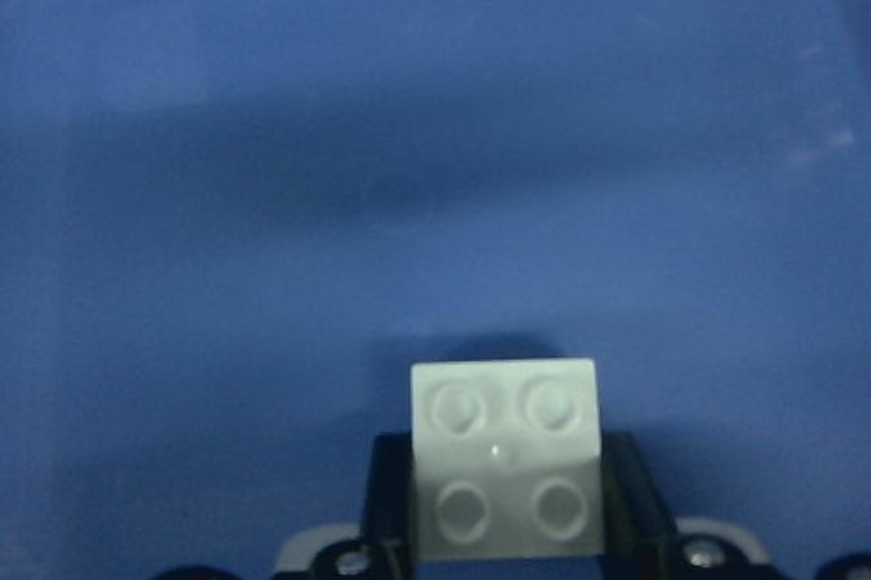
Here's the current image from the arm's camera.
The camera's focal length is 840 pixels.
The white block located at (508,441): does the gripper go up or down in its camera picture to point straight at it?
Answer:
up
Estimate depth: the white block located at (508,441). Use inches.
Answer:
5.5 inches
